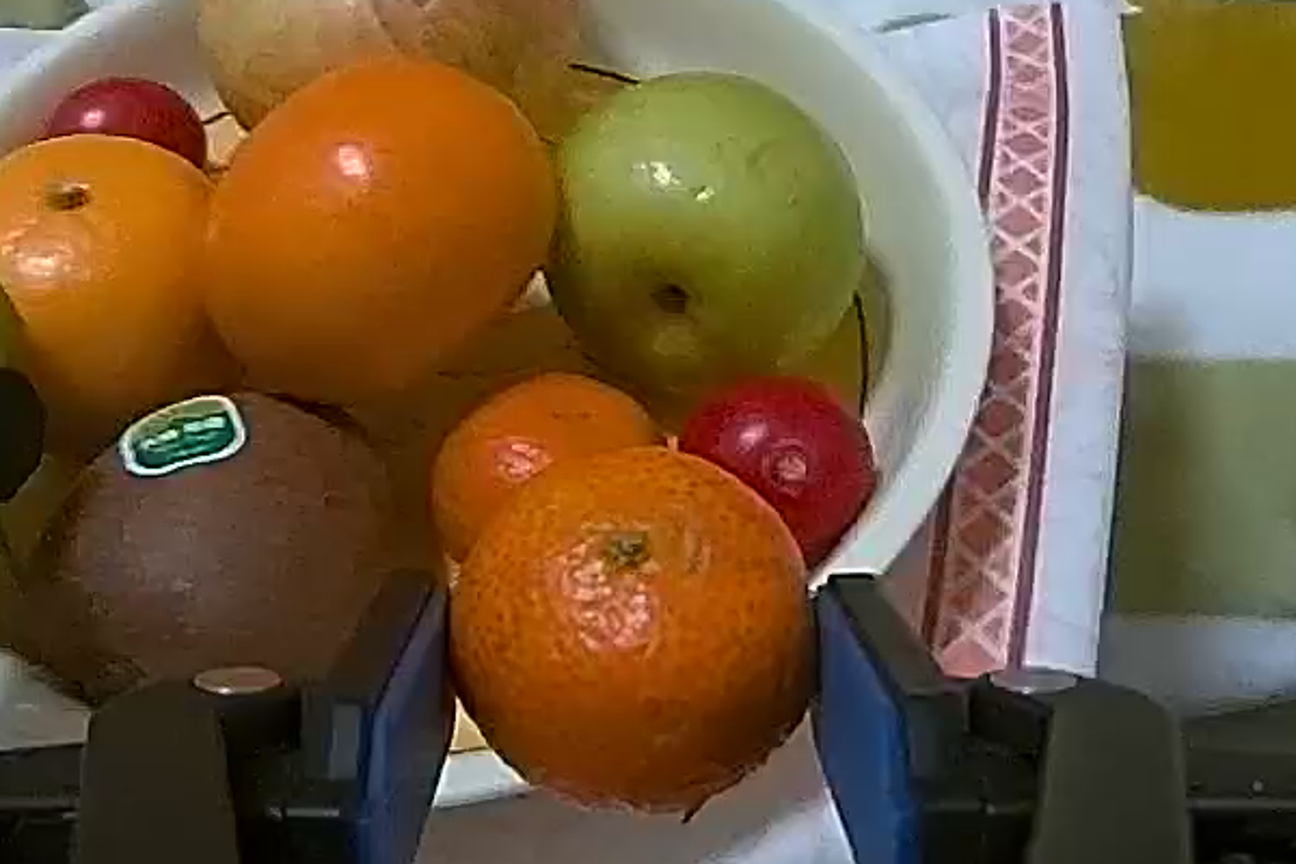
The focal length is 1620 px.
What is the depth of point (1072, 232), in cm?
31.1
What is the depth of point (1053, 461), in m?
0.267
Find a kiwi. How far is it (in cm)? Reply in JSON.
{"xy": [232, 532], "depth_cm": 22.0}
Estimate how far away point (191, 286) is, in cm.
25.7
